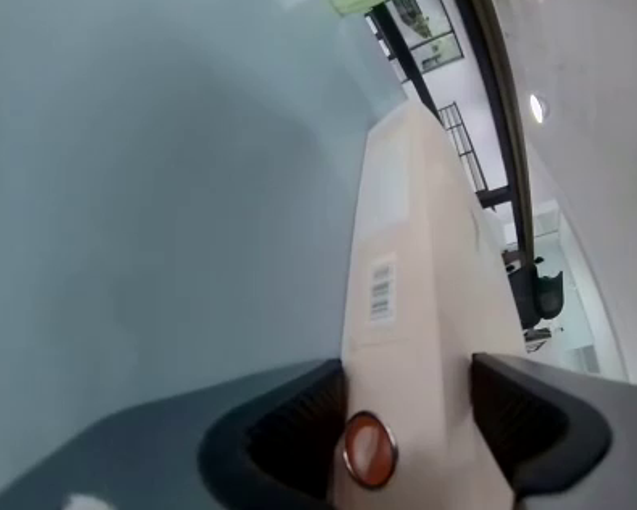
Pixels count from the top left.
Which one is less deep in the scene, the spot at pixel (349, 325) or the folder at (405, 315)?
The folder at (405, 315)

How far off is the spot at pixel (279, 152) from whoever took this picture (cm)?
12.6 centimeters

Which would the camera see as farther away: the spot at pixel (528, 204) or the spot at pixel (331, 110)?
The spot at pixel (528, 204)

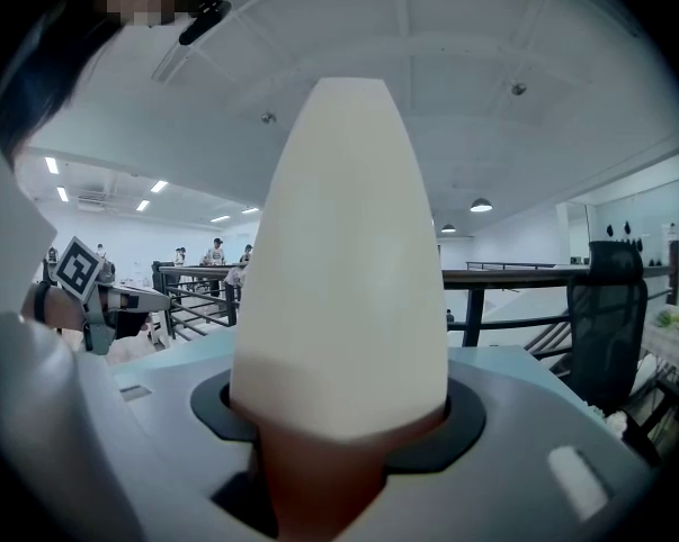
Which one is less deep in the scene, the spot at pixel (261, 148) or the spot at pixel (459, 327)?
The spot at pixel (459, 327)

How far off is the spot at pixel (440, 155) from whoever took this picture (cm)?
285.7 centimeters

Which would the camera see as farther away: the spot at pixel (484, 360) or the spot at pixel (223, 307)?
The spot at pixel (223, 307)

